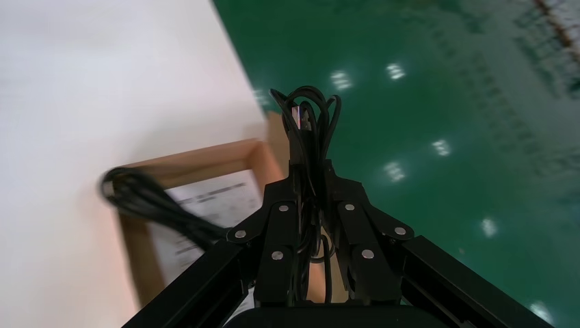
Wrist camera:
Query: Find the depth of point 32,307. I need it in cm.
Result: 26.6 centimeters
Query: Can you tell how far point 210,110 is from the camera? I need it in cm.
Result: 44.2 centimeters
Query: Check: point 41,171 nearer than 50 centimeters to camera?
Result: Yes
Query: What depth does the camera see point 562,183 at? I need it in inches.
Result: 47.6 inches
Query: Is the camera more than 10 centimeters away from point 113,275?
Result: Yes
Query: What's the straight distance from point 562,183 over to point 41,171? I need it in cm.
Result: 163.8 centimeters
